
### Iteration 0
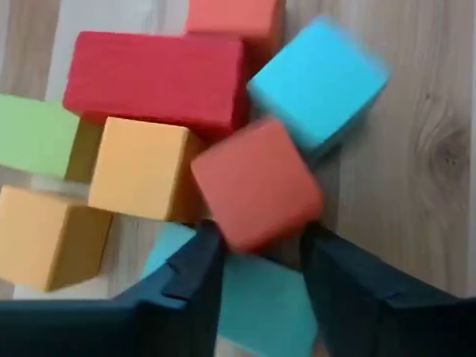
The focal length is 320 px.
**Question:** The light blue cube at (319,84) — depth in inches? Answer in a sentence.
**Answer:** From the lens, the light blue cube at (319,84) is about 3.5 inches away.

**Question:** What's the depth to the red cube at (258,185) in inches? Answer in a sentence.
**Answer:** In this image, the depth of the red cube at (258,185) is roughly 3.4 inches.


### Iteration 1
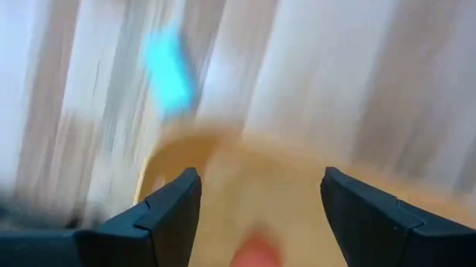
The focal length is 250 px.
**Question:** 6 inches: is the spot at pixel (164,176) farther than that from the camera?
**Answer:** Yes.

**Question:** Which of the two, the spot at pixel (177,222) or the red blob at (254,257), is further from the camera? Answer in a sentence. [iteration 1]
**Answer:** Depth comparison of the spot at pixel (177,222) and the red blob at (254,257): the farther is the red blob at (254,257).


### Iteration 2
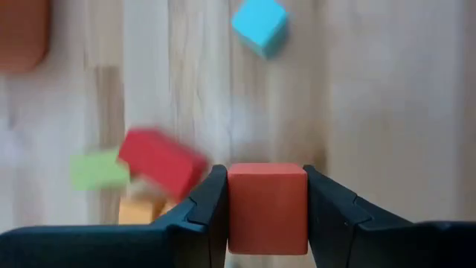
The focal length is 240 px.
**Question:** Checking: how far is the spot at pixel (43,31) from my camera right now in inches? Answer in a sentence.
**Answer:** In camera coordinates, the spot at pixel (43,31) has a depth of 8.6 inches.


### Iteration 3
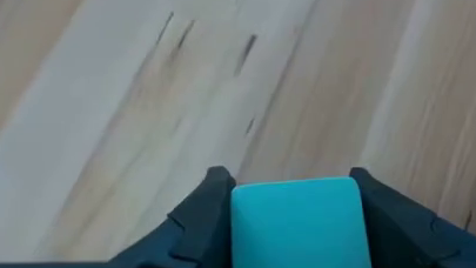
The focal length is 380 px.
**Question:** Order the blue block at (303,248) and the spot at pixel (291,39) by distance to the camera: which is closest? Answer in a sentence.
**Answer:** Comparing the blue block at (303,248) and the spot at pixel (291,39), the smaller distance from the camera belongs to the blue block at (303,248).

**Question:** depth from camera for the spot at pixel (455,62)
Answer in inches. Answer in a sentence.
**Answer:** From where the picture was taken, the spot at pixel (455,62) is about 4.8 inches away.

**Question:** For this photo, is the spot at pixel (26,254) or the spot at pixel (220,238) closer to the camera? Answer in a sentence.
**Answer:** Of the spot at pixel (26,254) and the spot at pixel (220,238), the camera is closer to the spot at pixel (220,238).

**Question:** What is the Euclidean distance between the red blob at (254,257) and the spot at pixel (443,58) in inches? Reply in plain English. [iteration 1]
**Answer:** Straight-line distance, the red blob at (254,257) to the spot at pixel (443,58): 8.8 inches.

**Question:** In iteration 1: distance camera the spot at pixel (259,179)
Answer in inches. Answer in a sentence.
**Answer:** The range from the camera to the spot at pixel (259,179) is 8.8 inches.

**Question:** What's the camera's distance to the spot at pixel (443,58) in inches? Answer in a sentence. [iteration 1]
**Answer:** The spot at pixel (443,58) has a depth from the camera of 7.7 inches.

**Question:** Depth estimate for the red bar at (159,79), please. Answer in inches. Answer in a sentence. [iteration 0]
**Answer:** In camera coordinates, the red bar at (159,79) has a depth of 3.8 inches.

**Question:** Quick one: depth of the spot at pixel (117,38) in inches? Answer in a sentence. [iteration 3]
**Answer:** Looking through the camera, the spot at pixel (117,38) is about 6.2 inches away.

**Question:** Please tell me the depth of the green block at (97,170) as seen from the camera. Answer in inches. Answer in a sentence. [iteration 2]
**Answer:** The green block at (97,170) sits 8.0 inches from the camera.

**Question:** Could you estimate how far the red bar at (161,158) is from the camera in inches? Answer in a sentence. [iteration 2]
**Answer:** Looking through the camera, the red bar at (161,158) is about 7.1 inches away.

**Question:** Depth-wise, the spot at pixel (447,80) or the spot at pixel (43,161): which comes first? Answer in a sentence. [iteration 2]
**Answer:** In the depth comparison of the spot at pixel (447,80) and the spot at pixel (43,161), the closer one is the spot at pixel (447,80).

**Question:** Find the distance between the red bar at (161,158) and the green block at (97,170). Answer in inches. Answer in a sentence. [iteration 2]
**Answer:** A straight line from the red bar at (161,158) to the green block at (97,170) would be 2.6 inches long.

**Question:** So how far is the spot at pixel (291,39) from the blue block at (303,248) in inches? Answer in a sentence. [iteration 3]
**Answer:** The estimated distance from the blue block at (303,248) to the spot at pixel (291,39) is 3.2 inches.

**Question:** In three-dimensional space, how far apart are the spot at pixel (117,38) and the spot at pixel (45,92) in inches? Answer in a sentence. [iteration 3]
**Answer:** Taking depth into account, the spot at pixel (117,38) and the spot at pixel (45,92) are 1.4 inches apart.

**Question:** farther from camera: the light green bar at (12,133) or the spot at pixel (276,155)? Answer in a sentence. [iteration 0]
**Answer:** Depth comparison of the light green bar at (12,133) and the spot at pixel (276,155): the farther is the light green bar at (12,133).

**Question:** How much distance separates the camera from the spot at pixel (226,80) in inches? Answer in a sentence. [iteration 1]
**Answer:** The spot at pixel (226,80) sits 8.6 inches from the camera.

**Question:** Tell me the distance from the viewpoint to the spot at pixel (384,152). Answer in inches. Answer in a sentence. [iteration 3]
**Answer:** The z-distance from the camera to the spot at pixel (384,152) is 4.6 inches.

